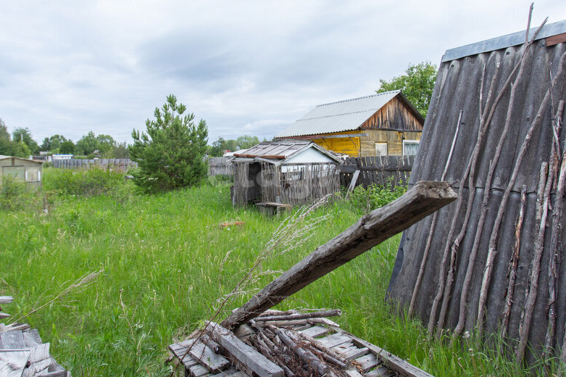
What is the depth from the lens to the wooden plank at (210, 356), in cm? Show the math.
Edges: (192, 344), (226, 368)
Real size parallel to the image plane ≈ 27.6 cm
Apparent size = sqrt((226 - 192)^2 + (368 - 344)^2) = 42 px
Focal length ≈ 370 px
Depth = focal length * real size / apparent size = 370 * 27.6 / 42 = 243.1 cm
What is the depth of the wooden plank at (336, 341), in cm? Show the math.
Edges: (316, 340), (351, 339)
Real size parallel to the image plane ≈ 25.6 cm
Apparent size = sqrt((351 - 316)^2 + (340 - 339)^2) = 35 px
Depth = focal length * real size / apparent size = 370 * 25.6 / 35 = 270.6 cm
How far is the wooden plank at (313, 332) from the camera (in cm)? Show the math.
Edges: (303, 334), (328, 328)
Real size parallel to the image plane ≈ 19.5 cm
Apparent size = sqrt((328 - 303)^2 + (334 - 328)^2) = 26 px
Depth = focal length * real size / apparent size = 370 * 19.5 / 26 = 277.5 cm
